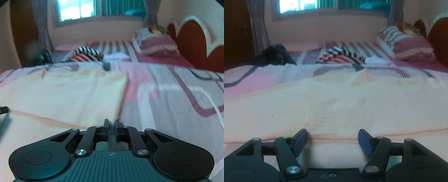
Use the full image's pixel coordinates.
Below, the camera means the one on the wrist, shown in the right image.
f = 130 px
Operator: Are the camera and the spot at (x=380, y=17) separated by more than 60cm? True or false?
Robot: True
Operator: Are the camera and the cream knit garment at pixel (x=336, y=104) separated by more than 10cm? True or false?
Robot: True
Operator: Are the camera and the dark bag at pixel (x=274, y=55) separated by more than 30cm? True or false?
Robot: True
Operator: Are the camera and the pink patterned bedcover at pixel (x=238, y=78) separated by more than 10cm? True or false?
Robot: True
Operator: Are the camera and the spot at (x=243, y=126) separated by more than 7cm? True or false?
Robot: True
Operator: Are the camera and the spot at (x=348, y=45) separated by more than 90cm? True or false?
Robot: True
